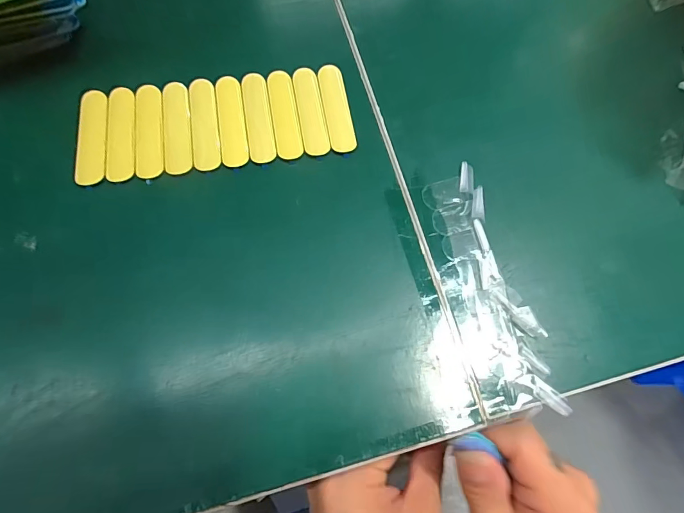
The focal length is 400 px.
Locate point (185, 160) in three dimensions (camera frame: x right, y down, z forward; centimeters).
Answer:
(-8.8, -5.4, 22.6)

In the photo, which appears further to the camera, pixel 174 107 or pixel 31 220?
pixel 174 107

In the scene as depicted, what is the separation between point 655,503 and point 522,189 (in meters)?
1.004

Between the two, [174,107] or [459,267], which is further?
[174,107]

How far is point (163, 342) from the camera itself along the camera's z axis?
195 millimetres

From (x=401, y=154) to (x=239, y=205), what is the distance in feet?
0.316

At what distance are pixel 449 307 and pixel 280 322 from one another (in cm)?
8.5

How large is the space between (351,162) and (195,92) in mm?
104

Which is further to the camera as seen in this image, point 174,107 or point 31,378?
point 174,107

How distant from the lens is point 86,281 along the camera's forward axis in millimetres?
202

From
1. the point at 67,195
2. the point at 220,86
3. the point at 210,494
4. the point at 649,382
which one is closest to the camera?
the point at 210,494

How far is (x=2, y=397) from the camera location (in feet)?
0.602

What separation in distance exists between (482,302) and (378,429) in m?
0.080

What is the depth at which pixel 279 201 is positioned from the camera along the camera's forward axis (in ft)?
0.727

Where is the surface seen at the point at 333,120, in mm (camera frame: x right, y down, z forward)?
(-5, -80, 238)

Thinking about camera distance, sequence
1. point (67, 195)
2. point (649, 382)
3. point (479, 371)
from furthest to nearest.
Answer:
point (649, 382), point (67, 195), point (479, 371)

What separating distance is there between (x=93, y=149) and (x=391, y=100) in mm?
174

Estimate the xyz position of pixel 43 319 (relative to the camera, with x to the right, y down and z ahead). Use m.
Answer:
(-0.145, 0.031, 0.195)

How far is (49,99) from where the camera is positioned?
249 millimetres

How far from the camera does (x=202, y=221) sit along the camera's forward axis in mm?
216

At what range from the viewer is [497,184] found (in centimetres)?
22.7

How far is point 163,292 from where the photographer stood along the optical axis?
0.202 m

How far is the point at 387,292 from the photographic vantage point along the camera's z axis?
207mm
